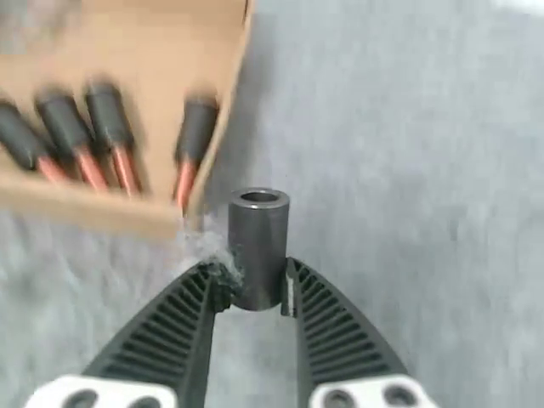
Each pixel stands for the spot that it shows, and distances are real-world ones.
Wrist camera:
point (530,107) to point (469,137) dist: 7.4 centimetres.
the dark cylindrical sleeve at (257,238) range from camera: 11.2 centimetres.
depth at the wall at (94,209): 16.7 centimetres.
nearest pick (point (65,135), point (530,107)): Point (65,135).
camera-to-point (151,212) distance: 16.4 centimetres.
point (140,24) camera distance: 25.7 centimetres.
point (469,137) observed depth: 27.1 centimetres.
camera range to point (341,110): 26.4 centimetres.
